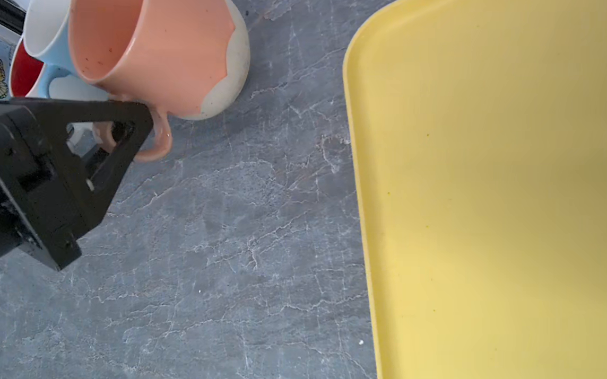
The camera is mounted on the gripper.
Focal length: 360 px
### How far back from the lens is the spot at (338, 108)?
25.7 centimeters or so.

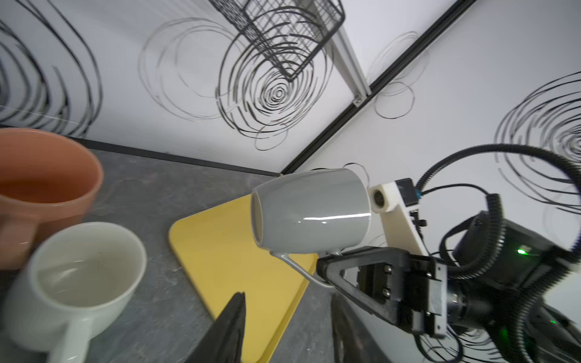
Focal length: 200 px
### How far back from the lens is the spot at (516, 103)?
52.8 centimeters or so.

